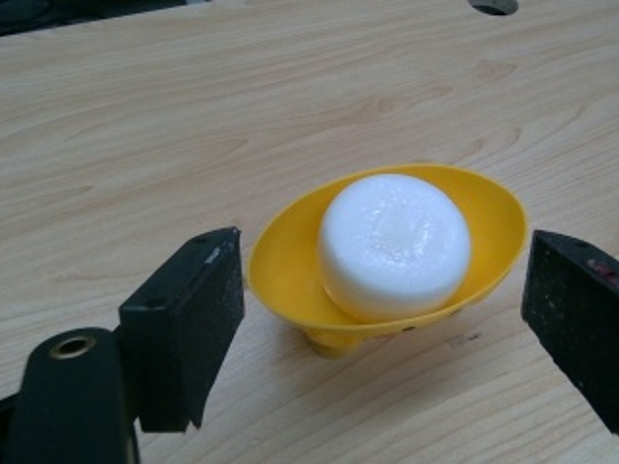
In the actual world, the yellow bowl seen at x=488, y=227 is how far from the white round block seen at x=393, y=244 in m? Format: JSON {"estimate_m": 0.059}
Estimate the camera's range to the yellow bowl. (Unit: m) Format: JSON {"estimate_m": 0.200}
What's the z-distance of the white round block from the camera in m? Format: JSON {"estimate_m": 0.169}
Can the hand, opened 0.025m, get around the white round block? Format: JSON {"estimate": false}
